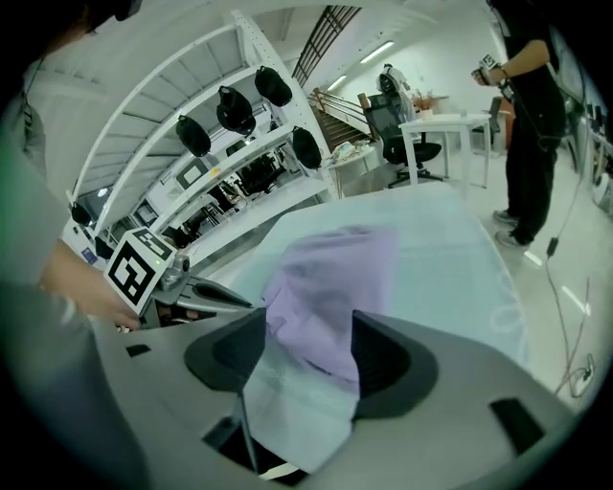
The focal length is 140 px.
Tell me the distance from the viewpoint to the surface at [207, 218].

Around 272.6 centimeters

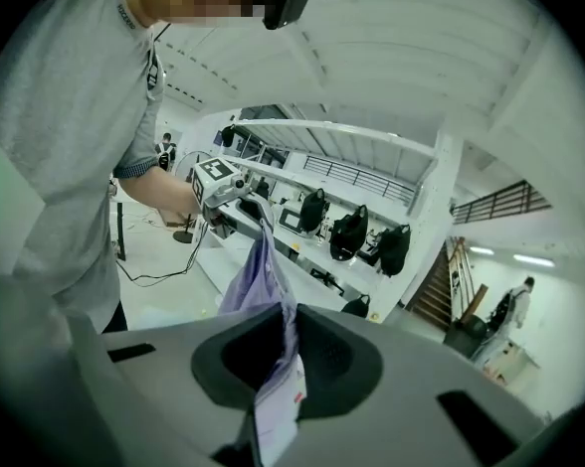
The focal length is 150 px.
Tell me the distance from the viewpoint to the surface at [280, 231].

Around 115.5 centimeters

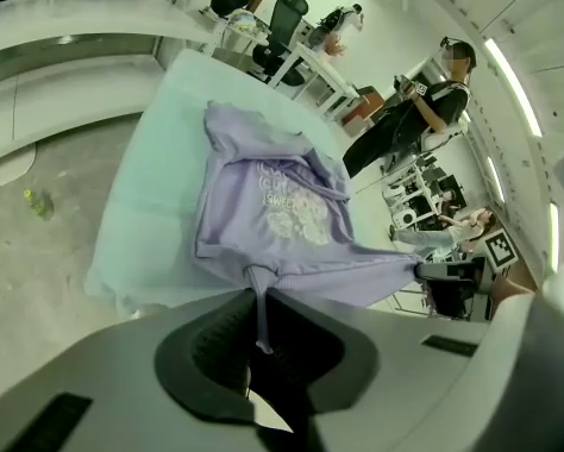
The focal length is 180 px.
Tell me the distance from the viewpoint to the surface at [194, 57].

Around 31.9 centimeters

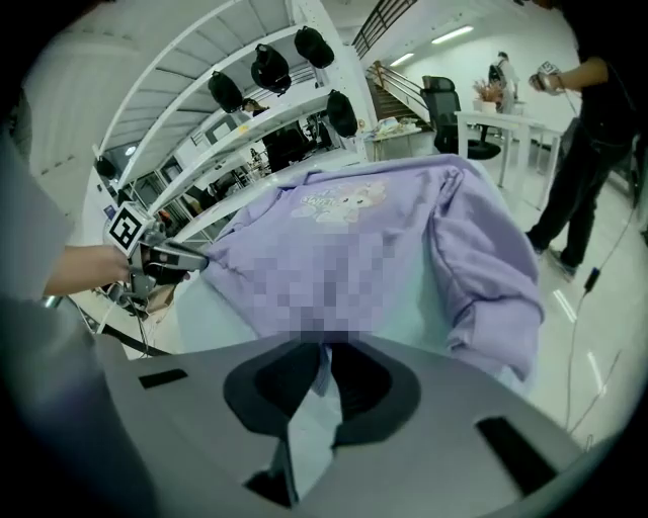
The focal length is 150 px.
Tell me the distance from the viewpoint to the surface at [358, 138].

Around 75.0 centimeters

